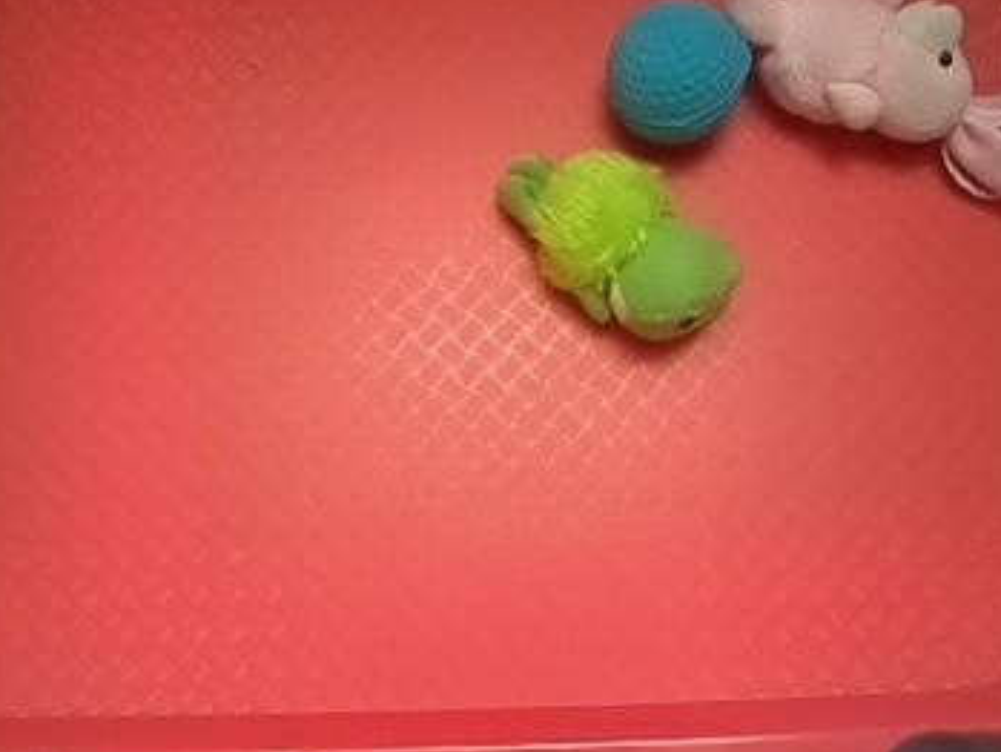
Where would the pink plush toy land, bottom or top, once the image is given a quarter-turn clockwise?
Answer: Bottom.
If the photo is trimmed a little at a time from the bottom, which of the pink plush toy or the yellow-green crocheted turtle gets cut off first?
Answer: The yellow-green crocheted turtle.
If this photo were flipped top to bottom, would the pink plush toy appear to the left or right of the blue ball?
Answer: Right.
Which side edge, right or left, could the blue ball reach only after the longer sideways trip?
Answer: Left.
